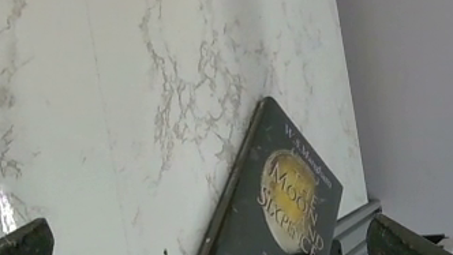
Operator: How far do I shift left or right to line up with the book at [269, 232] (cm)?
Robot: 5.5 cm to the right.
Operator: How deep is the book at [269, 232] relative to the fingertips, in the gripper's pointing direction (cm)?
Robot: 18.5 cm or so.
